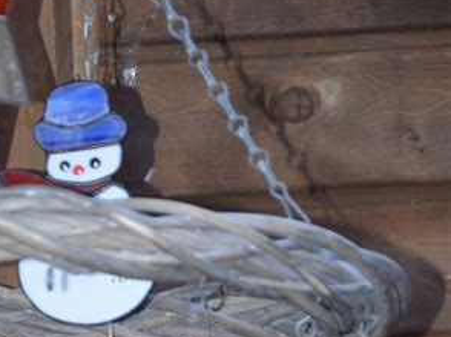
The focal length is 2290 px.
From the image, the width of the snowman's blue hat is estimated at 0.05 m.
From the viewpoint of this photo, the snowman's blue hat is 1.42 m away.
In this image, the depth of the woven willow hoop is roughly 1.28 m.
